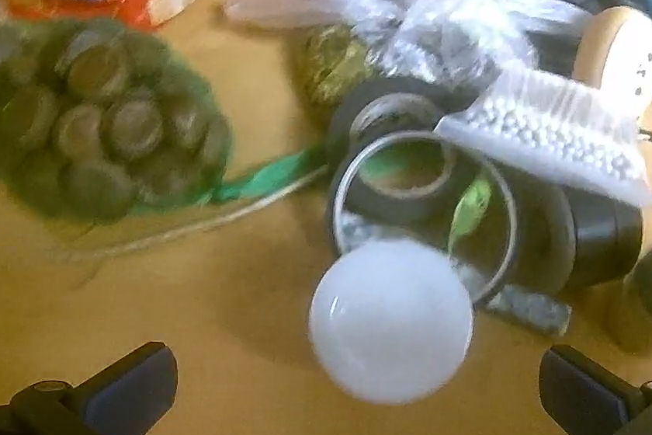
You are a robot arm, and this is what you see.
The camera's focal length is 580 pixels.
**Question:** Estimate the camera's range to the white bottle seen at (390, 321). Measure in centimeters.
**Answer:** approximately 17.7 cm

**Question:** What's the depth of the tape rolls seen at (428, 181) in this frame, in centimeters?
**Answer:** approximately 26.2 cm

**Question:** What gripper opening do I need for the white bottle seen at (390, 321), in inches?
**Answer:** approximately 2.0 in

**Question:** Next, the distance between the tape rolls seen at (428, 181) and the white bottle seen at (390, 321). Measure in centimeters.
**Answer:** approximately 10.0 cm

